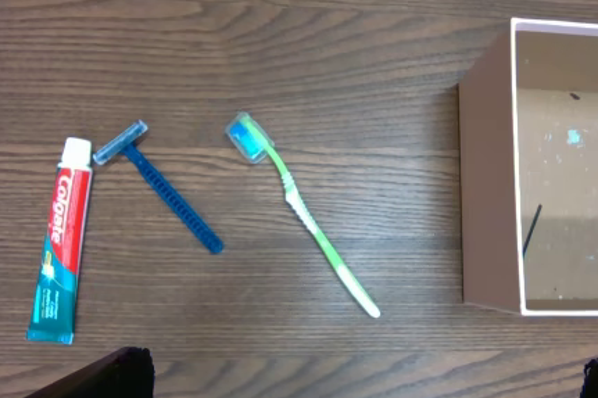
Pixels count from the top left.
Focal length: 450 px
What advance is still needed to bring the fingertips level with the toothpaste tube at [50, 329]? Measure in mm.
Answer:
About 173 mm
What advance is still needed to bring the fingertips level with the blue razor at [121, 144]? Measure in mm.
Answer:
About 246 mm
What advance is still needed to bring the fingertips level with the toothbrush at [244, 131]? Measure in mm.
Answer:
About 265 mm
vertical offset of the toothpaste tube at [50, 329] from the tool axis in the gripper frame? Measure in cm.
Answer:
13.7 cm down
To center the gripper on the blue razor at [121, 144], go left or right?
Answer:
Left
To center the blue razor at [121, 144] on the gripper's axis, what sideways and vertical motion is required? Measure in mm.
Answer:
178 mm left, then 26 mm down
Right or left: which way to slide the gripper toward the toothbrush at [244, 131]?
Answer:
Left
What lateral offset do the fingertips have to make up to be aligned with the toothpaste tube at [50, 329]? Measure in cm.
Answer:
21.9 cm left
